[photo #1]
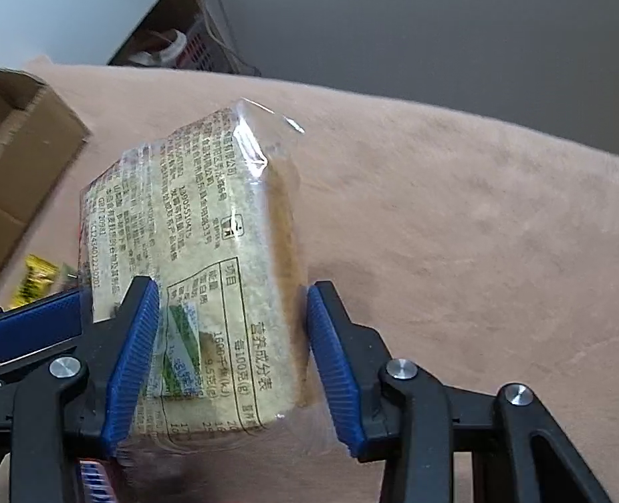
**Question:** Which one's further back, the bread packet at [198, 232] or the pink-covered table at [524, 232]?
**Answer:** The pink-covered table

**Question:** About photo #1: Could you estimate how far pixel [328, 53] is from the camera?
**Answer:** 30.3 inches

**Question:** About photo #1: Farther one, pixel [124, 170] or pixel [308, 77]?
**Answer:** Pixel [308, 77]

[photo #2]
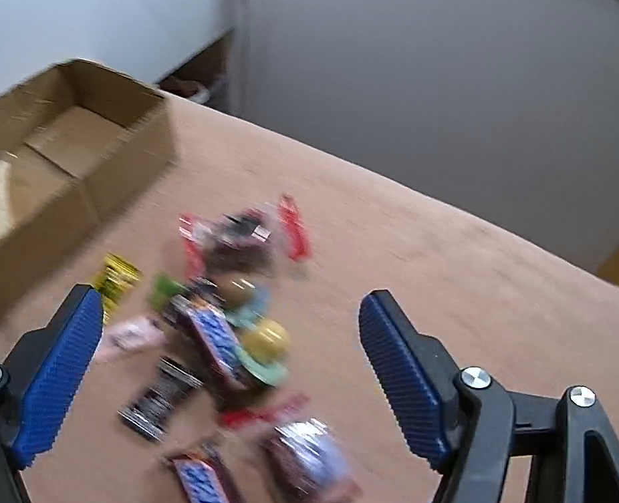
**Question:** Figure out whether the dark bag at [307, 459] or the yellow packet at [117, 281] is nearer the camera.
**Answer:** The dark bag

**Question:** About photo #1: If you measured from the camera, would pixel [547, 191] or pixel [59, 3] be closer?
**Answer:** Pixel [547, 191]

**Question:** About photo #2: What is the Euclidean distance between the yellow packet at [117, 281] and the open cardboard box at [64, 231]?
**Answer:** 2.1 inches

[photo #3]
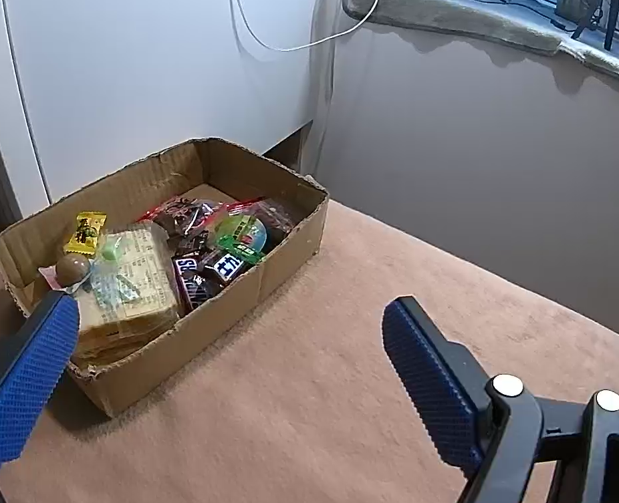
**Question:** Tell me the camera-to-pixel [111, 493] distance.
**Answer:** 8.2 inches

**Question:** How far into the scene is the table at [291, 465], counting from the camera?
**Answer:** 9.8 inches

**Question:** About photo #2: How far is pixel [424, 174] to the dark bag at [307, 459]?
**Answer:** 29.1 inches

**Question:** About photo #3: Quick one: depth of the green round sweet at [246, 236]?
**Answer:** 14.2 inches

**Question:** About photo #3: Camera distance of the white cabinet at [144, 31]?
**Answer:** 15.5 inches

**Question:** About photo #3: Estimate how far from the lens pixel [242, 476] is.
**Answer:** 9.3 inches

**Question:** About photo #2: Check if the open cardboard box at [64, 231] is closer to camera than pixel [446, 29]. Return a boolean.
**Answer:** True

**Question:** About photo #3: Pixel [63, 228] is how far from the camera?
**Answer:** 12.6 inches

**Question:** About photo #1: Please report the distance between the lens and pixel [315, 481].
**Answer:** 7.0 inches

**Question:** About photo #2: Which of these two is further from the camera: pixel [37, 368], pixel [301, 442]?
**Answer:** Pixel [301, 442]

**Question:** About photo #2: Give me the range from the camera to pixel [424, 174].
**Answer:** 33.1 inches

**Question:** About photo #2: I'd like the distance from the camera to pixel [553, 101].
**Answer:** 23.3 inches

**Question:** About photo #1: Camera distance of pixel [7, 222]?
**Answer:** 10.0 inches

